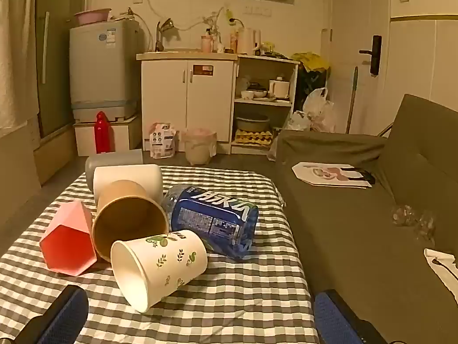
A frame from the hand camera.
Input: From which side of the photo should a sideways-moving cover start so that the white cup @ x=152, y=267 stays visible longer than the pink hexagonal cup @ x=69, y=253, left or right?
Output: left
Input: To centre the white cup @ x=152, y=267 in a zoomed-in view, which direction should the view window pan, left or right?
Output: left
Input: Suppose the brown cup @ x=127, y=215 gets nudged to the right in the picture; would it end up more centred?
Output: yes
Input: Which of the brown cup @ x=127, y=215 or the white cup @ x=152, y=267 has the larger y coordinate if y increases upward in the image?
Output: the brown cup
